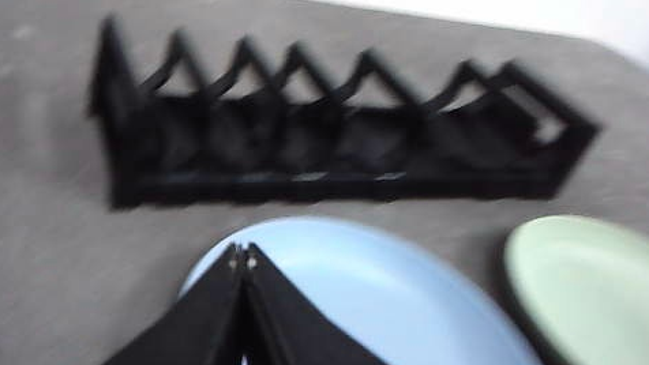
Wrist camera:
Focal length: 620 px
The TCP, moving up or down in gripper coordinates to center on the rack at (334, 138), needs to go 0.08 metres down.
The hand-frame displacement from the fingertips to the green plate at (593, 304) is 0.25 metres to the right, 0.19 metres down and 0.25 metres forward.
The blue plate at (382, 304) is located 0.27 metres from the end effector's fingertips.
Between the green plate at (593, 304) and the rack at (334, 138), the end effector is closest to the rack.
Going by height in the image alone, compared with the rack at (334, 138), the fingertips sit lower.
